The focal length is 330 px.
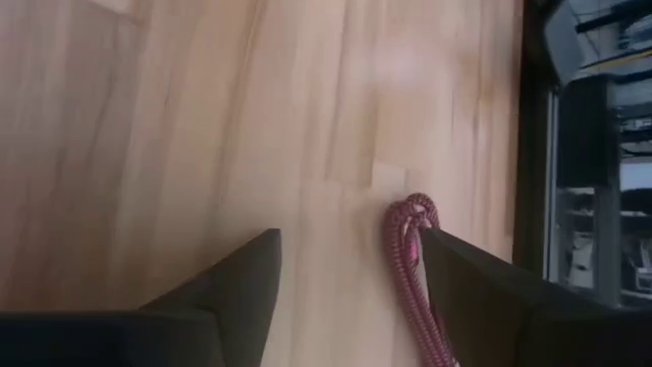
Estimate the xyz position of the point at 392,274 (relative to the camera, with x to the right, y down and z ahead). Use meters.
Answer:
(0.031, 0.039, 0.146)

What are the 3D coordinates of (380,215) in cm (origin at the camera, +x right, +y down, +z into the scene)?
(2.5, 1.3, 14.3)

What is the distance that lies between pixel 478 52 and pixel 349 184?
140mm

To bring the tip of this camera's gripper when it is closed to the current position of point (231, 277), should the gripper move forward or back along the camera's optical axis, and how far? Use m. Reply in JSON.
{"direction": "back", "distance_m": 0.040}

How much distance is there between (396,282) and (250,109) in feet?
0.317

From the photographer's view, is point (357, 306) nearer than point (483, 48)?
Yes

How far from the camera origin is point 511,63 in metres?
0.240

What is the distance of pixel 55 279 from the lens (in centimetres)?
7.3

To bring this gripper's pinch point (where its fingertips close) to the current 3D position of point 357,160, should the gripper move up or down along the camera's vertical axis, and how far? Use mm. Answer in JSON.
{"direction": "up", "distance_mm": 29}

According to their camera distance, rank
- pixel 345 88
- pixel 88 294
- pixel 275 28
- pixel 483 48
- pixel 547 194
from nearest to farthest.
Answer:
pixel 88 294
pixel 275 28
pixel 345 88
pixel 483 48
pixel 547 194

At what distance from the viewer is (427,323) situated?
0.150 meters

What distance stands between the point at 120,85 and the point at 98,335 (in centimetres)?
6.8

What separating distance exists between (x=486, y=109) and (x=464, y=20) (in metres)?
0.056

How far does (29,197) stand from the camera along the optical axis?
70 mm

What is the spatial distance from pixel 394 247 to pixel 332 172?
0.141 ft

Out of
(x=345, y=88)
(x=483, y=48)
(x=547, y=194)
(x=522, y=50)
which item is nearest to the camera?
(x=345, y=88)

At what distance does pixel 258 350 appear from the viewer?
0.081 meters

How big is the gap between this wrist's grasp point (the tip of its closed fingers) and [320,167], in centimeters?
3.1

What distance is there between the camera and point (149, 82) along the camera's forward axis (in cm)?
8.6

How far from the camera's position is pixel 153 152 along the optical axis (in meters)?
0.086

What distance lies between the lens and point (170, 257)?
3.48 inches

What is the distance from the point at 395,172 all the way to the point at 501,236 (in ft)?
0.397

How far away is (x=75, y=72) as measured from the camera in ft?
0.249

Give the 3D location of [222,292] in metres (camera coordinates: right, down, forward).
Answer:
(-0.019, 0.020, 0.063)

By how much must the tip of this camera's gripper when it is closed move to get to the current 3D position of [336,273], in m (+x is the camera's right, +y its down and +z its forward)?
(-0.005, 0.015, 0.018)

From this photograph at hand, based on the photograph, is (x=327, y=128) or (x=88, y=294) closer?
(x=88, y=294)
